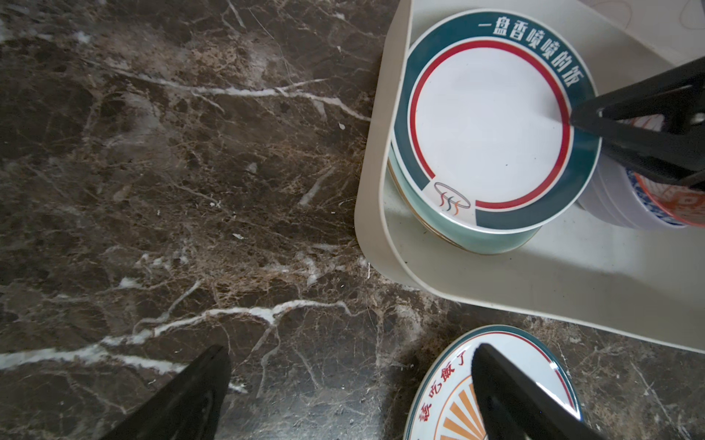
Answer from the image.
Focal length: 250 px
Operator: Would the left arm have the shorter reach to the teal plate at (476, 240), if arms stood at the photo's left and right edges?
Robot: no
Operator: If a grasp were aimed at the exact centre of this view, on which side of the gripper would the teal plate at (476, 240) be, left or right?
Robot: right
